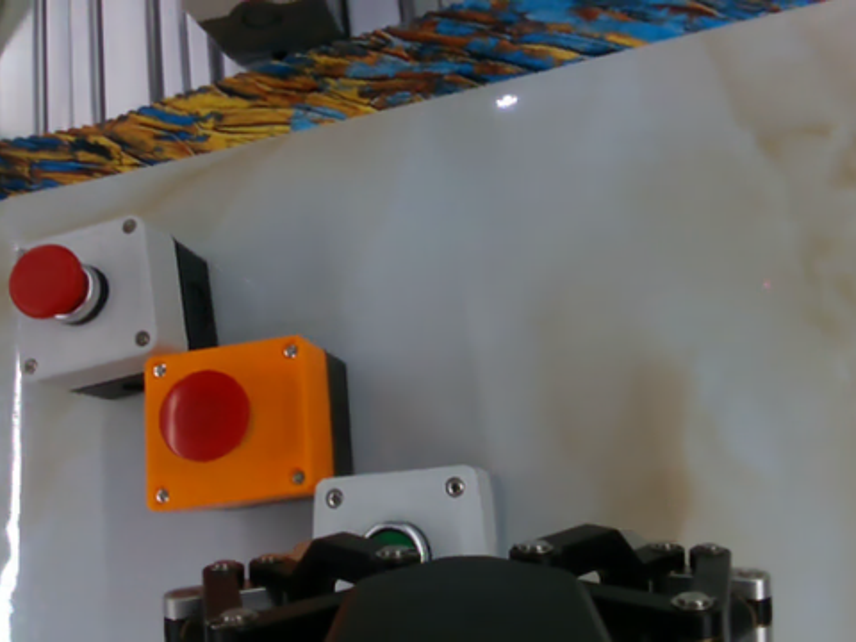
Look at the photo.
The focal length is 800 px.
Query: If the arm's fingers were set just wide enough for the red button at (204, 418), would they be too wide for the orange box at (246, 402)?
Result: no
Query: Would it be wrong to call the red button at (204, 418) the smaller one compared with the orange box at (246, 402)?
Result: no
